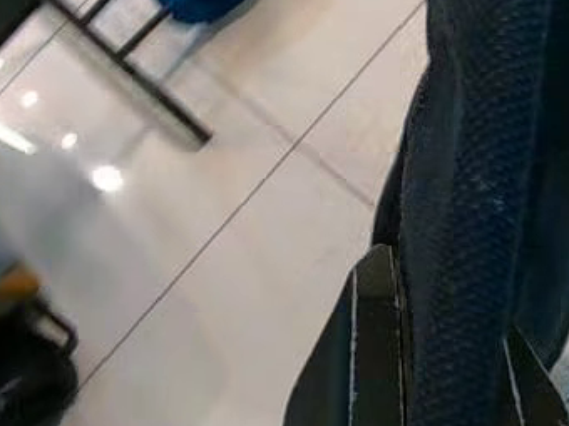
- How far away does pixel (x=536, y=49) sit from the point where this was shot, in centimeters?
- 6.3cm
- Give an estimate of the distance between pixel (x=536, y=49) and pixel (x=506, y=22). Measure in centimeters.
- 0.4cm
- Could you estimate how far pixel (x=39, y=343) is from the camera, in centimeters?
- 92.8cm
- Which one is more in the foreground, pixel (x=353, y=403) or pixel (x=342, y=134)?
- pixel (x=353, y=403)
